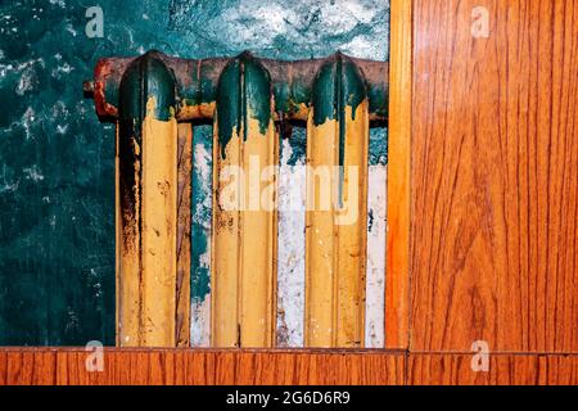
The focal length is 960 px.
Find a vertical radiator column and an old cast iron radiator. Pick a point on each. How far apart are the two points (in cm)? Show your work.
Vertical radiator column: pixel (335, 207), depth: about 109.8 cm
Old cast iron radiator: pixel (247, 213), depth: about 109.3 cm
Difference in the image plane: about 10.1 cm
Depth difference = 109.8 - 109.3 = 0.5 cm
Straight-line distance = sqrt(difference in the image plane^2 + depth difference^2) = sqrt(10.1^2 + 0.5^2) = 10.1 cm
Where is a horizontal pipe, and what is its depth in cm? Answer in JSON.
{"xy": [207, 82], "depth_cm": 111.4}
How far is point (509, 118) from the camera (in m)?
0.874
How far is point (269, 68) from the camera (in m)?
1.123
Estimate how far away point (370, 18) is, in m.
1.224
